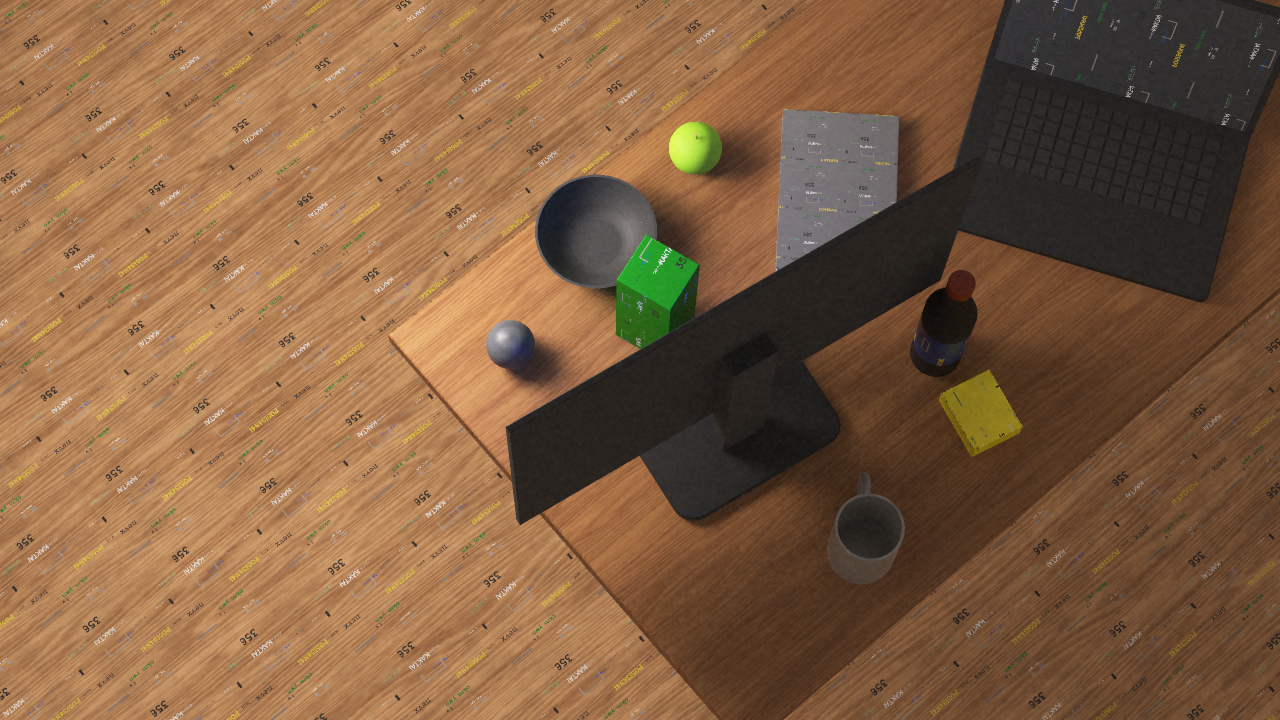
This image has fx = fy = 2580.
Q1. which of the box located at (980,413) and the surface at (894,689) does the camera see from farther away
A1. surface at (894,689)

Q2. Which is closer to where the photo was taken from, the surface at (508,512) or the monitor located at (729,367)?
A2. monitor located at (729,367)

Q3. Does the mug located at (865,536) lie beyond 5 m of the camera?
A3. No.

Q4. What distance separates the bowl located at (592,229) from the camera, in meters? Digits only.
A4. 3.05

Q5. Looking at this photo, what's the depth of the surface at (520,212), in meters? Digits only.
A5. 3.94

Q6. what depth is the surface at (593,162) at
(Unit: meters) Digits only.
A6. 3.97

Q7. Find the real distance, not the image one, between the bowl located at (592,229) and the surface at (593,162). (Unit: meters) Digits only.
A7. 0.94

Q8. What depth would a depth sensor at the camera report for the surface at (176,87), in meters? Digits only.
A8. 4.00

